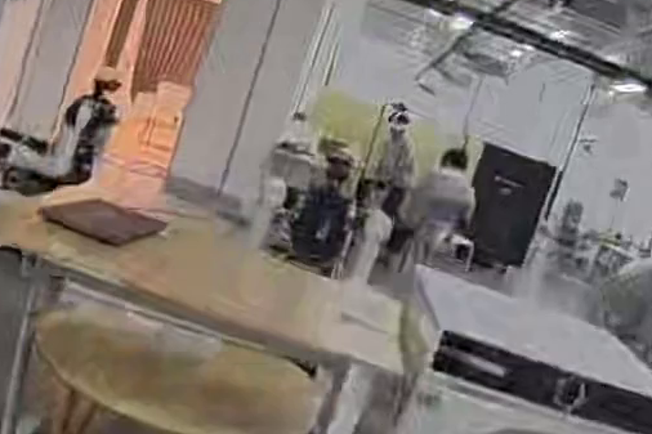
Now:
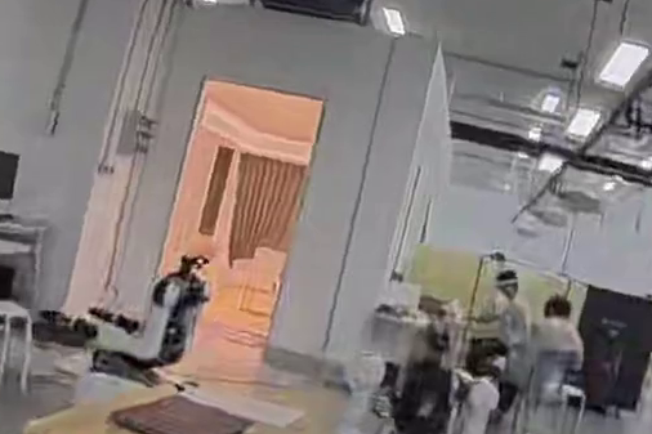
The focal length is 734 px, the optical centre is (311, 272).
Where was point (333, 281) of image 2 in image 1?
[236, 118]
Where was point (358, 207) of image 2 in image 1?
[267, 47]
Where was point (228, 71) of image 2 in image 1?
out of view
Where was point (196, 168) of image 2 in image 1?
out of view
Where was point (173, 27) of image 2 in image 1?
out of view
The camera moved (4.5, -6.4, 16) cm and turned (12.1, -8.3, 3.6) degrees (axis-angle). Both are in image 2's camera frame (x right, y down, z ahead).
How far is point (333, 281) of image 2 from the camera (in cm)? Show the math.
Match in image 1: (236, 118)
Lens distortion: small
Corrected for the turn = (236, 118) rotated by (-12.1, 8.3, -3.6) degrees = (339, 277)
Parallax in x = 339 − 333 = 6 px, too small to triangulate
Estimated depth ≈ 622.0 cm
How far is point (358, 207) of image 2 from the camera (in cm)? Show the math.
Match in image 1: (267, 47)
Lens distortion: too large to triangulate
Estimated depth ≈ 619.0 cm
